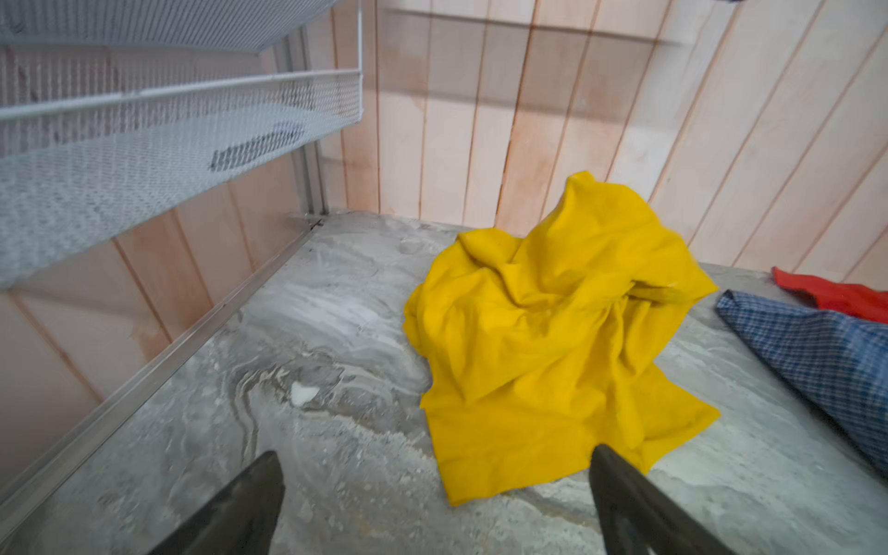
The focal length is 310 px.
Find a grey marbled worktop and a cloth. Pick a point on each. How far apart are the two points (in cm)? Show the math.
Grey marbled worktop: pixel (312, 384), depth ≈ 23.6 cm
Cloth: pixel (553, 336), depth ≈ 18.9 cm
Offset in the image plane ≈ 16.9 cm
Depth offset = 23.6 - 18.9 = 4.7 cm
Straight-line distance = sqrt(offset in the image plane^2 + depth offset^2) = sqrt(16.9^2 + 4.7^2) = 17.5 cm
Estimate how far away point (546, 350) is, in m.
0.190
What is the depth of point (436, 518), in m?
0.175
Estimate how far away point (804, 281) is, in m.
0.385
